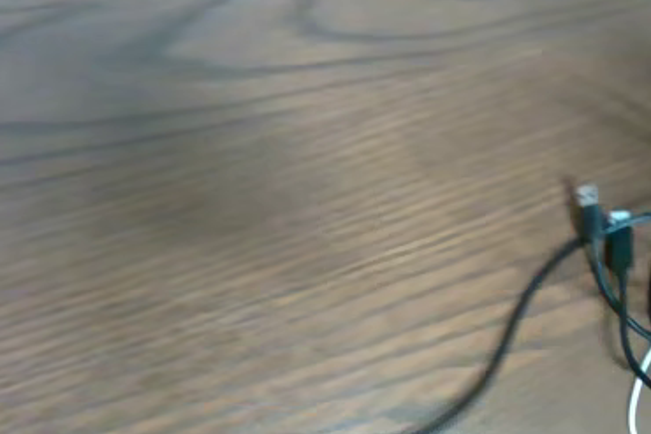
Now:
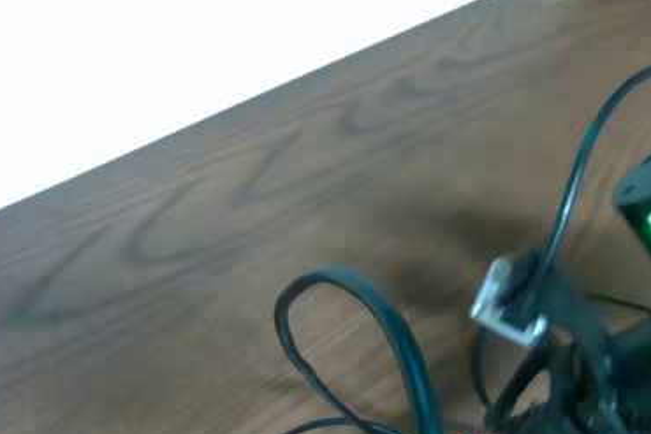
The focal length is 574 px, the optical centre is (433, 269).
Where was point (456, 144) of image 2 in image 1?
out of view
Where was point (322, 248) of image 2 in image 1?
[535, 87]
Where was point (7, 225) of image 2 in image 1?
out of view
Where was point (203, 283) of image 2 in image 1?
[384, 84]
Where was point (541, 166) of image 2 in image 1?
out of view
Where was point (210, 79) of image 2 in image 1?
out of view
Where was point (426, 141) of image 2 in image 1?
out of view
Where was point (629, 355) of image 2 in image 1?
moved
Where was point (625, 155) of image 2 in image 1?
out of view
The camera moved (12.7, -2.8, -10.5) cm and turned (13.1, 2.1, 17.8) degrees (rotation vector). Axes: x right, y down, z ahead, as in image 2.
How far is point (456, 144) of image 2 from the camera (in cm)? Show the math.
Same point in image 1: out of view, so can't triangulate
Estimated depth ~ 61.6 cm
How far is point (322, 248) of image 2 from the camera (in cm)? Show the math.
Same point in image 1: (535, 87)
Lens distortion: small
With the camera's turn undone = (535, 87) rotated by (-13.1, -2.1, -17.8) degrees = (472, 205)
Shift in x = 472 - 322 = 150 px
Pixels from centre = 472 - 433 = 39 px
Depth = (focal length * move right - pixels from centre * move ahead) / shift = (574 * 12.7 - 39 * (-10.5)) / 150 = (7289.8 - (-409.5)) / 150 = 7699.3 / 150 = 51.3 cm
